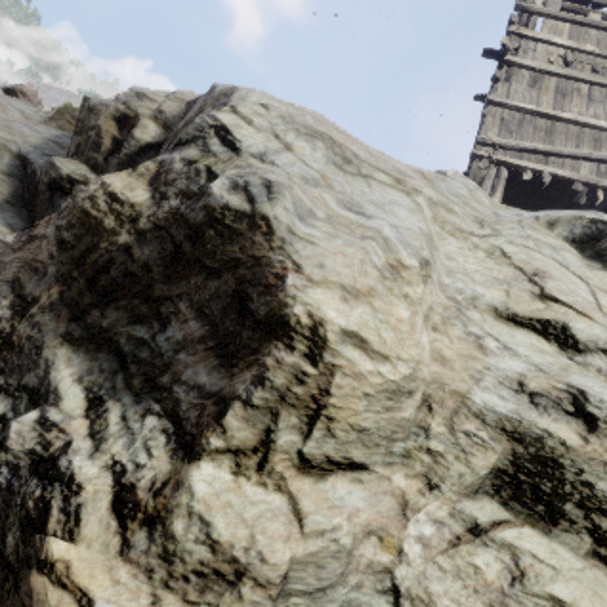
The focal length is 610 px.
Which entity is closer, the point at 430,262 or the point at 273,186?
the point at 273,186

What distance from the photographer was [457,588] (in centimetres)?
279

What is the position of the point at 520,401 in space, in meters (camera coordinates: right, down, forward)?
(1.17, 0.52, 3.18)

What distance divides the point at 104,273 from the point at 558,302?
272 centimetres

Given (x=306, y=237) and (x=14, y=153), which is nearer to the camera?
(x=306, y=237)

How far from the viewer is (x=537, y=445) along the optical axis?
121 inches

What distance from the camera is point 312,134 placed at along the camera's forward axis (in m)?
3.76

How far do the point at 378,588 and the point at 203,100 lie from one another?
3504 mm

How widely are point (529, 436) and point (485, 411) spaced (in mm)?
257

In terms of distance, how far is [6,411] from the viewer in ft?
11.2

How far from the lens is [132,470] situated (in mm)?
2696

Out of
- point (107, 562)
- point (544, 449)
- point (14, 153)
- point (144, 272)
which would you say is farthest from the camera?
point (14, 153)

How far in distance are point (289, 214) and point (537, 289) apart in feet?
6.23

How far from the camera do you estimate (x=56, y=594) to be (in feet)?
7.82

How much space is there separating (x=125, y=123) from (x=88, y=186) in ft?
6.75

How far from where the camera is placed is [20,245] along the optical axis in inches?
165

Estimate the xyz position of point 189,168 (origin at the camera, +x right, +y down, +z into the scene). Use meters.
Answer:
(-0.60, -0.74, 3.41)

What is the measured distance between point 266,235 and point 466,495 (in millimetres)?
1680

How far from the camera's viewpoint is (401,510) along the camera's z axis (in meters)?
2.90

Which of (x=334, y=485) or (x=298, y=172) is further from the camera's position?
(x=298, y=172)

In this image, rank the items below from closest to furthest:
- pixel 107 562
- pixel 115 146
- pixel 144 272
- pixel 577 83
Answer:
pixel 107 562 → pixel 144 272 → pixel 115 146 → pixel 577 83

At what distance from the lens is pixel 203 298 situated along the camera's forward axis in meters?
2.95

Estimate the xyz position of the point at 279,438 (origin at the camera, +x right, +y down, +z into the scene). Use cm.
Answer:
(-8, 55, 260)
